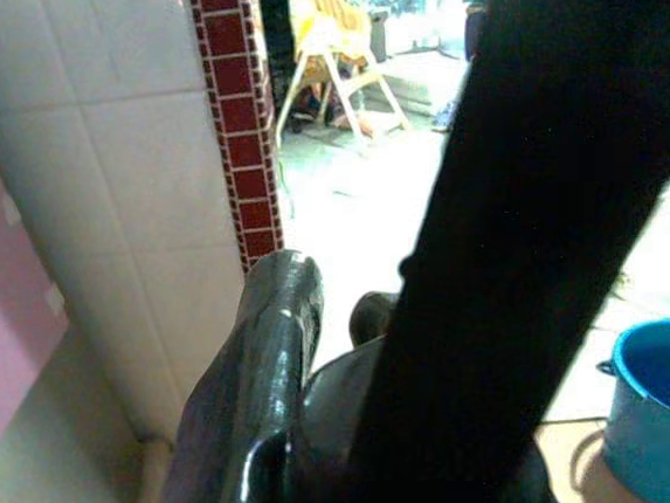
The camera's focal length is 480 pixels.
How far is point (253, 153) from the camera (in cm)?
67.4
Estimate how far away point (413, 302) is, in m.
0.052
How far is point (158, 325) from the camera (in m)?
0.862
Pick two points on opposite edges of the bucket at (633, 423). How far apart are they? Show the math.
Physical size ≈ 29.5 cm
Endpoints: (633, 328), (633, 491)
Size in the image = 491 − 328 = 163 px
